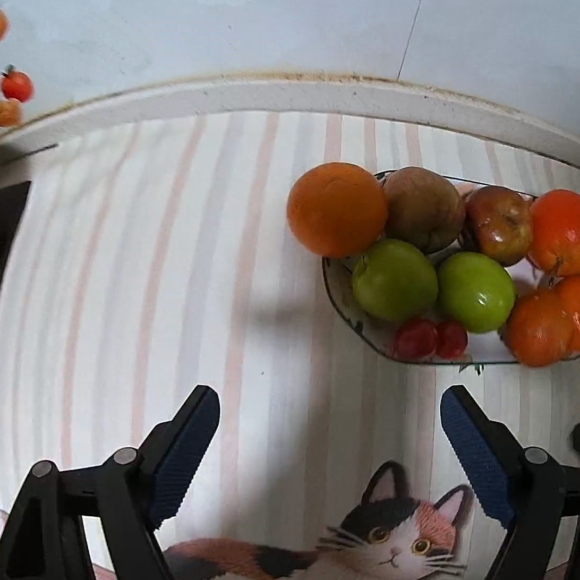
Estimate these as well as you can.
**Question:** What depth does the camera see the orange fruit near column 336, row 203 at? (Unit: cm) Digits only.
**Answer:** 17.6

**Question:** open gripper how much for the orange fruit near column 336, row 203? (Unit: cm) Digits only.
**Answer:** 6.0

